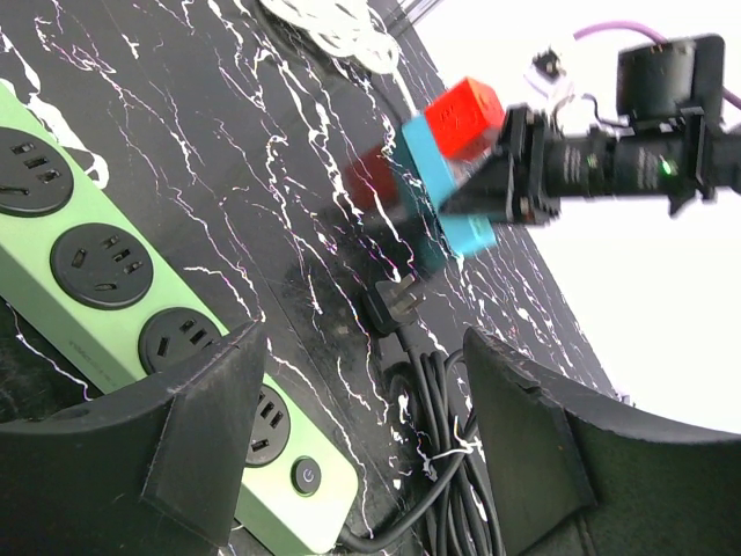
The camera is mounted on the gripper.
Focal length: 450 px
(1) If the black plug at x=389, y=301 and the light green power strip were towed in a line straight toward the camera, would the black plug be in front?
Solution: No
(2) Using the usual image convention with the origin at the top-left corner, which has a smaller row index: the light green power strip or the black plug?
Solution: The black plug
